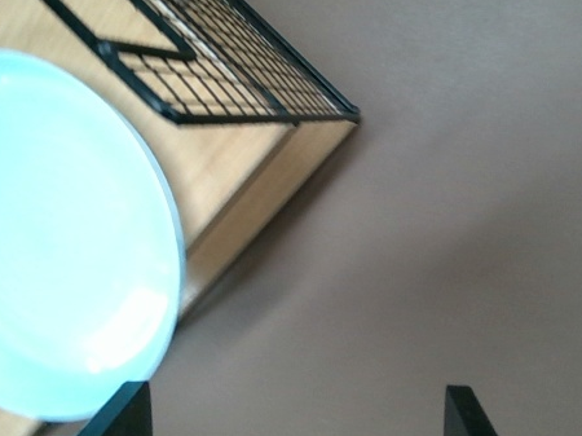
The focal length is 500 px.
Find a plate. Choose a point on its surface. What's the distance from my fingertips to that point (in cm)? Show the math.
Where the fingertips would meet: pixel (302, 396), depth ~ 16.4 cm
Plate: pixel (52, 234), depth ~ 26.0 cm
Forward = object depth - fingertip depth = 26.0 - 16.4 = 9.6 cm
Right of the fingertips ~ -13.7 cm
Down from the fingertips ~ -4.9 cm
Total distance = sqrt(forward**2 + right**2 + down**2) = sqrt(9.6**2 + (-13.7)**2 + (-4.9)**2) = 17.4 cm
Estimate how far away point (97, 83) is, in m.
0.238
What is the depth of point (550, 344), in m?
0.370
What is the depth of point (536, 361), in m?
0.375
